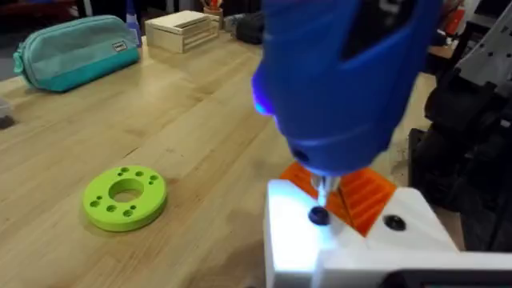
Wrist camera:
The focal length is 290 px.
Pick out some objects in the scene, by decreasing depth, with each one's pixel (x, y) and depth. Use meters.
1. wooden box: [180, 32], 0.708 m
2. purple bottle: [132, 23], 0.696 m
3. teal pencil case: [65, 57], 0.519 m
4. lime green plastic ring: [100, 206], 0.316 m
5. black screw: [394, 222], 0.090 m
6. black screw: [319, 216], 0.088 m
7. blue electric screwdriver: [336, 78], 0.073 m

